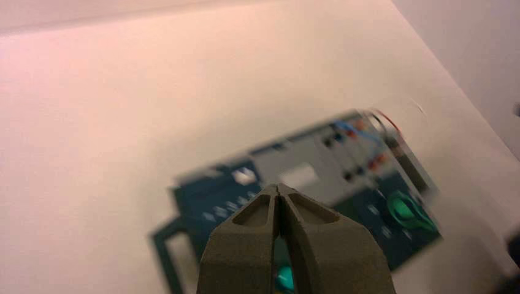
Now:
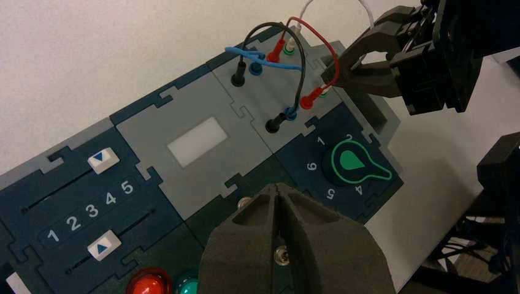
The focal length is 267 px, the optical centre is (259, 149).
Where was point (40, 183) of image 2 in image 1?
[207, 183]
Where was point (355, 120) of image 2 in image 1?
[406, 184]
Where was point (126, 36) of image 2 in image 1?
[245, 103]
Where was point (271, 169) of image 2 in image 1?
[345, 205]
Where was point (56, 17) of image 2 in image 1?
[205, 86]
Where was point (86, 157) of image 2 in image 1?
[230, 171]
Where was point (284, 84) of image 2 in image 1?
[357, 151]
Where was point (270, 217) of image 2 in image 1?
on the gripper
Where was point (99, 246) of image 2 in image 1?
hidden
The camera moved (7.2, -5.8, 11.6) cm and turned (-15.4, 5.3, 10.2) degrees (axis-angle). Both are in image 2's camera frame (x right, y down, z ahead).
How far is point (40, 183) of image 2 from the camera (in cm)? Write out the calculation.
Same point in image 1: (207, 183)
Lens distortion: small
Without the rotation = (207, 183) rotated by (15.4, -5.3, -10.2) degrees = (182, 122)
Shift in x = 182 - 40 = 142 px
Pixels from centre = 182 - 259 = -77 px
Depth = (focal length * move right - pixels from centre * move ahead) / shift = (267 * 7.2 - (-77) * 11.6) / 142 = (1922.4 - (-893.2)) / 142 = 2815.6 / 142 = 19.8 cm
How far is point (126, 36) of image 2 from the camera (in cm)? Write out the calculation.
Same point in image 1: (245, 103)
Lens distortion: small
Without the rotation = (245, 103) rotated by (15.4, -5.3, -10.2) degrees = (202, 29)
Shift in x = 202 - 126 = 76 px
Pixels from centre = 202 - 259 = -57 px
Depth = (focal length * move right - pixels from centre * move ahead) / shift = (267 * 7.2 - (-57) * 11.6) / 76 = (1922.4 - (-661.2)) / 76 = 2583.6 / 76 = 34.0 cm
